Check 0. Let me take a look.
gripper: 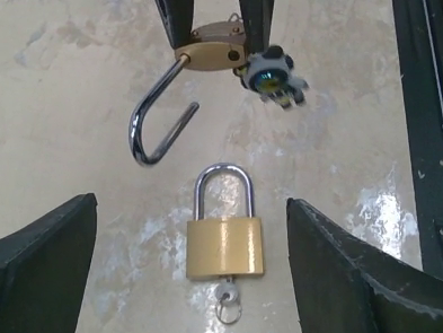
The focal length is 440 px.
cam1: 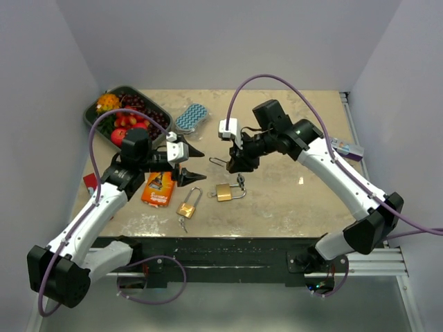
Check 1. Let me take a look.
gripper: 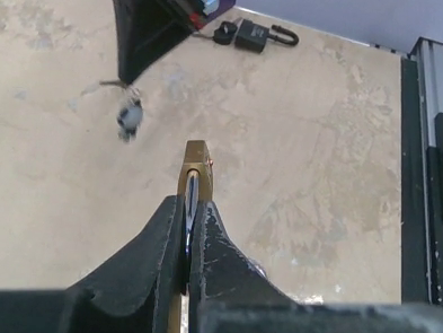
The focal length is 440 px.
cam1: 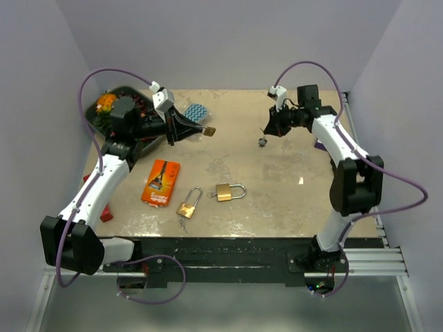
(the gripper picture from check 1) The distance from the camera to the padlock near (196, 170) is 16.0cm.
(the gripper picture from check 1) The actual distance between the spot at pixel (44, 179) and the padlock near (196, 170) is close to 40.4cm.
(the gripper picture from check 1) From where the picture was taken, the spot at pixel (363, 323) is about 3.4cm away.
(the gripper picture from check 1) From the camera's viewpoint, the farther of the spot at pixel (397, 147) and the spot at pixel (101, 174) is the spot at pixel (397, 147).
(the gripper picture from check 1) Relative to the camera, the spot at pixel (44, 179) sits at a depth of 51.2cm.
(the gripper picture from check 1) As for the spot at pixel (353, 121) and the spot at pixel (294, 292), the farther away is the spot at pixel (353, 121).
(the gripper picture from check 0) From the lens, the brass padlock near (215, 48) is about 17.6cm away.
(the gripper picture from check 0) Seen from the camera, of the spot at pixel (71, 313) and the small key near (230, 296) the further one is the small key near (230, 296).
